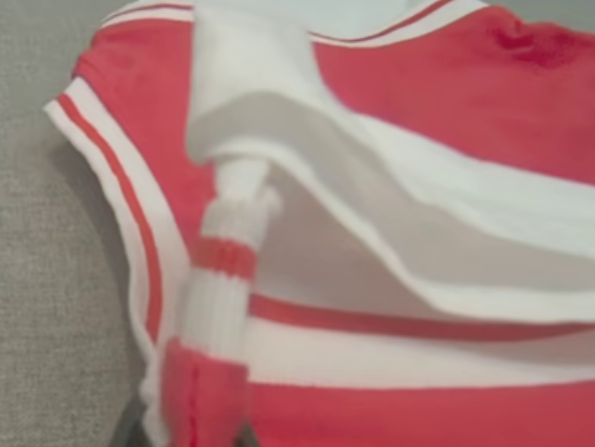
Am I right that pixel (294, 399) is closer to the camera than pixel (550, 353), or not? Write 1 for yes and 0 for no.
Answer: 1
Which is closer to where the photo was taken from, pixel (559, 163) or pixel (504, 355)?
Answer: Pixel (504, 355)
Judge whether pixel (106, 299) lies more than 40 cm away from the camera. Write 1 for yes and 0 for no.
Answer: 0
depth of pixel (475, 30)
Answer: Roughly 31 cm
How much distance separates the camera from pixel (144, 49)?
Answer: Roughly 24 cm
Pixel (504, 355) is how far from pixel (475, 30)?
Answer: Roughly 19 cm
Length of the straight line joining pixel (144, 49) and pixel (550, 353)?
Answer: Roughly 15 cm
